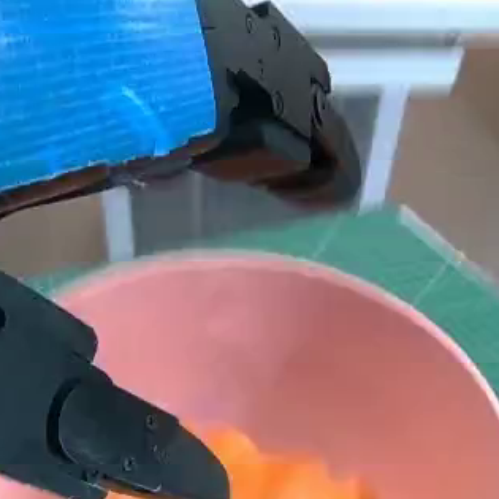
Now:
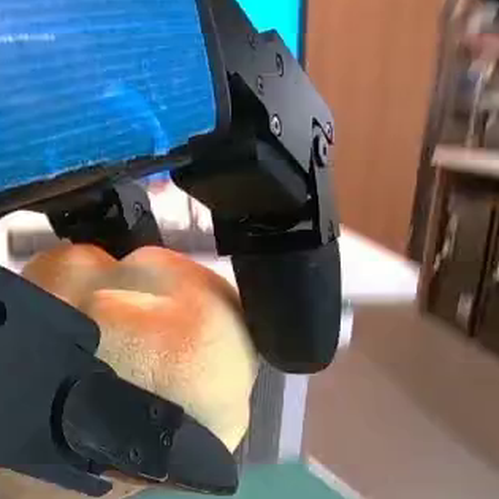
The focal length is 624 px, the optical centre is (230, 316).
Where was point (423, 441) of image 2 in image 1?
out of view
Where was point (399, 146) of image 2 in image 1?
out of view
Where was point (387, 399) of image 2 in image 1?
[481, 156]
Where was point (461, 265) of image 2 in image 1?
out of view
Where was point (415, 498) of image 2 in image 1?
[497, 259]
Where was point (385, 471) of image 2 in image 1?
[469, 230]
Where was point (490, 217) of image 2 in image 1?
out of view
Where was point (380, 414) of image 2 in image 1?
[472, 171]
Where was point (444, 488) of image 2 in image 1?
out of view
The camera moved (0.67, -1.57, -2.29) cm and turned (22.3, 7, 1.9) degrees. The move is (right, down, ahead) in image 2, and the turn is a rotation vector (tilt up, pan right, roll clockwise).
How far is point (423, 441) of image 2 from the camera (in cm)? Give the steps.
Match in image 1: out of view, so can't triangulate
Depth by eye: about 198.6 cm
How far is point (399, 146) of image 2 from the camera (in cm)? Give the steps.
Match in image 1: out of view, so can't triangulate
Depth by eye: about 335.6 cm
